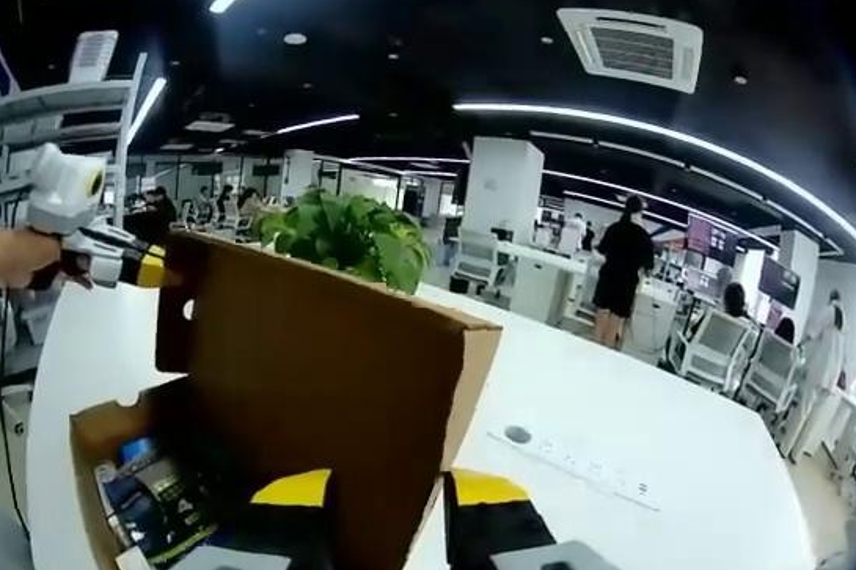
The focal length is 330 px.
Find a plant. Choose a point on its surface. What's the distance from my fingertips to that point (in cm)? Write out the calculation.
Where the fingertips would meet: at (415, 462), depth ≈ 12.8 cm
Plant: at (349, 237), depth ≈ 60.2 cm
Forward = object depth − fingertip depth = 60.2 − 12.8 = 47.4 cm
Right of the fingertips ≈ -8.2 cm
Down from the fingertips ≈ -22.3 cm
Total distance = √(forward² + right² + down²) = √(47.4² + (-8.2)² + (-22.3)²) = 53.0 cm
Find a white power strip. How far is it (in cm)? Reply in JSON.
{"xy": [575, 462], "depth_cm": 37.6}
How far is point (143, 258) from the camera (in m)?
0.24
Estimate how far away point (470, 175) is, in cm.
524.6
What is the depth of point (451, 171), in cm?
533.5
